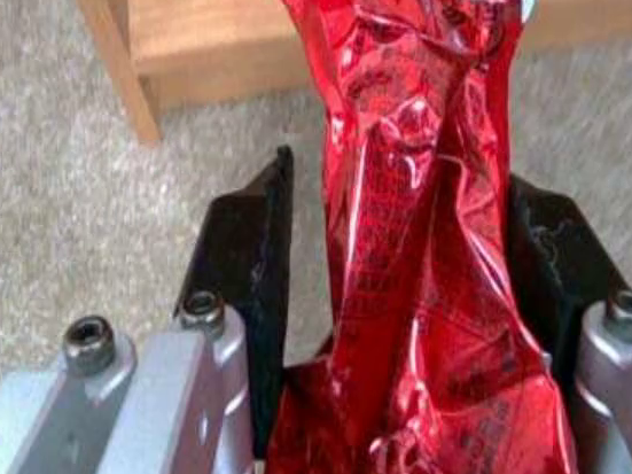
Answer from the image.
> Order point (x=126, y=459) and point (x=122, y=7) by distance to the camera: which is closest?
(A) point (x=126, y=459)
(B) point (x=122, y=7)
A
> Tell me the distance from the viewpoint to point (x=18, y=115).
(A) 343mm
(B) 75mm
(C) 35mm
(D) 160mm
A
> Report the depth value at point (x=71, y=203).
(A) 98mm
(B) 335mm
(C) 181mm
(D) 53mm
B
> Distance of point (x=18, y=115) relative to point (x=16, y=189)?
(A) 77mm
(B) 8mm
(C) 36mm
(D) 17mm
C
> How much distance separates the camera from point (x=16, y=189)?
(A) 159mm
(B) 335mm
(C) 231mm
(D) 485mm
B
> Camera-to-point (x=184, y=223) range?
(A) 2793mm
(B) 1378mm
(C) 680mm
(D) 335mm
D
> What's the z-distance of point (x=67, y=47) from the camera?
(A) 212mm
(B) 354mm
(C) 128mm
B
